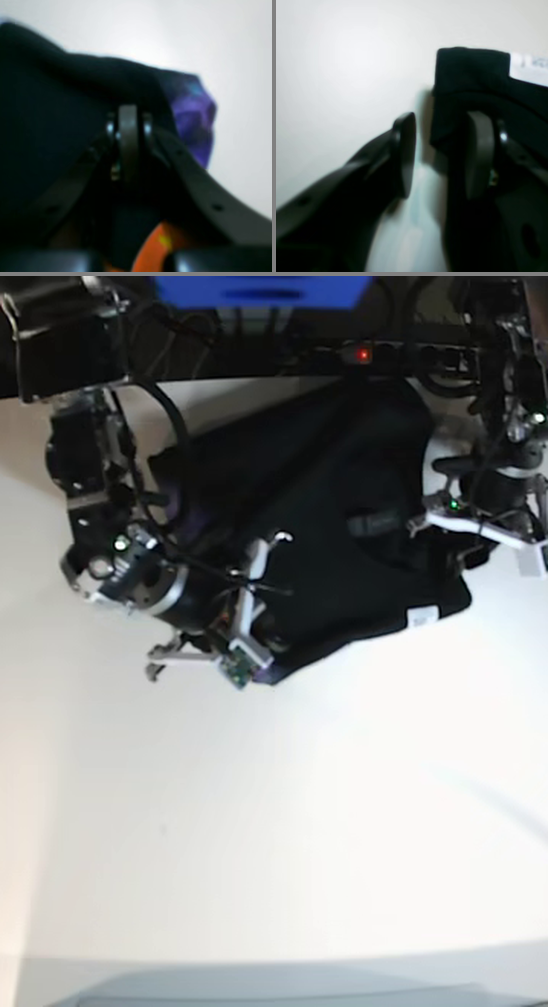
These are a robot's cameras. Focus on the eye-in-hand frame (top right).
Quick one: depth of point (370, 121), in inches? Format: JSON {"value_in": 4.7}
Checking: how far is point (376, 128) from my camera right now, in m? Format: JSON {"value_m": 0.119}
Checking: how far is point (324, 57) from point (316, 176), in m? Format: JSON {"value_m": 0.062}
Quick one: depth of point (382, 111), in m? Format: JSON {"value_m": 0.121}
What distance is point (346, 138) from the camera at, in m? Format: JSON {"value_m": 0.114}
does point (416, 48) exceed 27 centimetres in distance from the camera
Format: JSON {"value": false}
